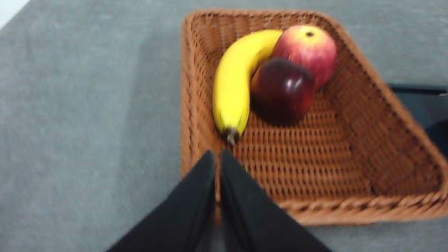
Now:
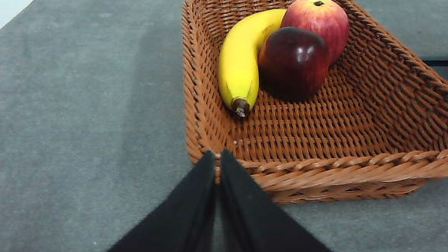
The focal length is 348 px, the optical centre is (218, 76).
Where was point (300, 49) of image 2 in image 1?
[289, 82]
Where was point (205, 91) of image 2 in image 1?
[199, 119]
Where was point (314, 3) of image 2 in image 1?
[306, 34]
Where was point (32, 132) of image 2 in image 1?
[37, 142]
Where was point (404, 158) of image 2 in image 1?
[371, 203]
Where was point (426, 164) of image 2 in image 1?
[390, 210]
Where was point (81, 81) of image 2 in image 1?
[83, 90]
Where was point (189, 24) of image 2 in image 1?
[187, 46]
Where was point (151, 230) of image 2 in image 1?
on the gripper
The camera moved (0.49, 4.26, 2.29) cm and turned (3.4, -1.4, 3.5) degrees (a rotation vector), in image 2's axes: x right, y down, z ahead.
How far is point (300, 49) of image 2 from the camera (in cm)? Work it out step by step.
Same point in image 1: (289, 82)
Lens distortion: small
With the camera's turn undone = (289, 82) rotated by (-3.4, 1.4, -3.5) degrees = (299, 98)
Disparity in y = 98 - 49 = 49 px
Pixels from centre = 98 - 76 = 22 px
Depth = (focal length * move down - pixels from centre * move ahead) / disparity = (348 * 4.26 - 22 * 2.29) / 49 = (1482.48 - 50.38) / 49 = 1432.1 / 49 = 29.2 cm
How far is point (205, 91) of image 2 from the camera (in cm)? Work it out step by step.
Same point in image 1: (199, 119)
Lens distortion: small
With the camera's turn undone = (199, 119) rotated by (-3.4, 1.4, -3.5) degrees = (211, 141)
Disparity in y = 141 - 91 = 50 px
Pixels from centre = 141 - 76 = 65 px
Depth = (focal length * move down - pixels from centre * move ahead) / disparity = (348 * 4.26 - 65 * 2.29) / 50 = (1482.48 - 148.85) / 50 = 1333.63 / 50 = 26.7 cm
